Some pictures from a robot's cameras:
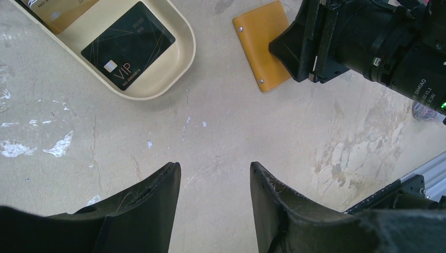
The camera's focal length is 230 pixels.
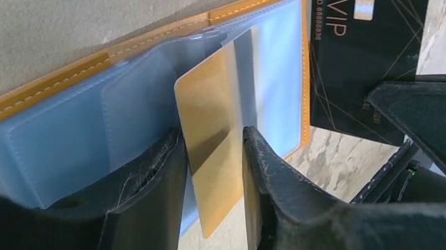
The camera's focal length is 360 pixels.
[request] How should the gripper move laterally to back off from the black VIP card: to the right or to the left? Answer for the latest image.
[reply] Left.
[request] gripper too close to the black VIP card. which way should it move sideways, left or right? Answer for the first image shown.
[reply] Right.
